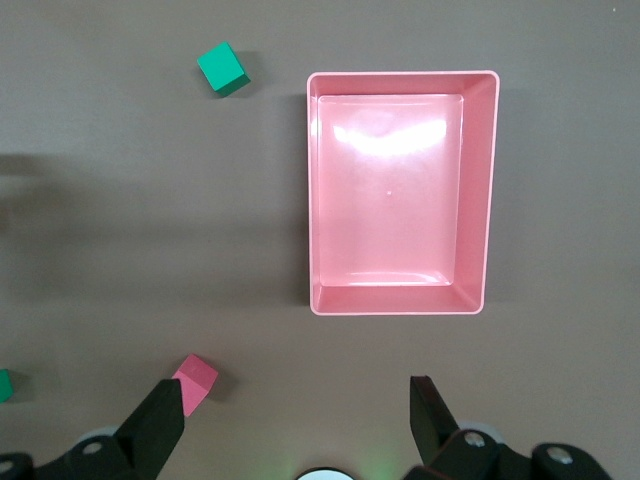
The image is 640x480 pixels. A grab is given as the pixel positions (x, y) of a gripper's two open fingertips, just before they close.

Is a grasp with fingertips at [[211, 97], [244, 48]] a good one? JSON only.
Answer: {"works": true}

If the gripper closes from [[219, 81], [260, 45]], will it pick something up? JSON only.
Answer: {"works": false, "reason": "finger_hits_object"}

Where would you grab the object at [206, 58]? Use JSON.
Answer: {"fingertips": [[205, 84], [248, 59]]}

